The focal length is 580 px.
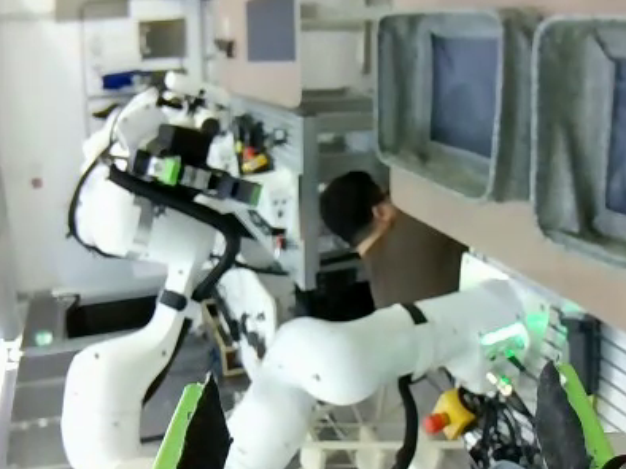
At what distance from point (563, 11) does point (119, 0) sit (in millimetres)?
5883

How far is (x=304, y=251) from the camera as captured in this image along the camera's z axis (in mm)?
1950

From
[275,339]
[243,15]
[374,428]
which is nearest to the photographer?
[275,339]

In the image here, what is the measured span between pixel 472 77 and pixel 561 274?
28.6 centimetres

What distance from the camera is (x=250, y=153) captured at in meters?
2.20

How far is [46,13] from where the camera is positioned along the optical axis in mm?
5261

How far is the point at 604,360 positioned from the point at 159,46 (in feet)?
19.32

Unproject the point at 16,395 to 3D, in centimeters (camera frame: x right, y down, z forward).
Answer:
(-239.5, 127.4, 416.3)

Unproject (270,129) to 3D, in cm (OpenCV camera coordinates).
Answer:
(-15.5, -38.1, 209.9)

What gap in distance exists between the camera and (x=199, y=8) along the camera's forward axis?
585.9 cm

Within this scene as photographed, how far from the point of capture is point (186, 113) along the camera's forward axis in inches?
27.46

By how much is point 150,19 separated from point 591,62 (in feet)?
19.47

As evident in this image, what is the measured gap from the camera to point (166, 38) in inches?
229.93

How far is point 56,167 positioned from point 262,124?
14.480 ft

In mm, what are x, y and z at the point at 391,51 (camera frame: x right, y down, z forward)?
(114, -270, 828)

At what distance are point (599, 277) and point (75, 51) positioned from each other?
235.21 inches

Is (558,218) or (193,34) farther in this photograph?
(193,34)

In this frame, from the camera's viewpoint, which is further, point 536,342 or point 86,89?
point 86,89

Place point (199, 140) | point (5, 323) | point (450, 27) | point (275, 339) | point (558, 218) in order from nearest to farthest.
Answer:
point (558, 218), point (199, 140), point (450, 27), point (275, 339), point (5, 323)

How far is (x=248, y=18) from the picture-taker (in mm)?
2107

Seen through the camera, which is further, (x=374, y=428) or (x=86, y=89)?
(x=86, y=89)

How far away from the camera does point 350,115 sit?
79.00 inches

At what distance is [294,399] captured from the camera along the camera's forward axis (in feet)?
2.67
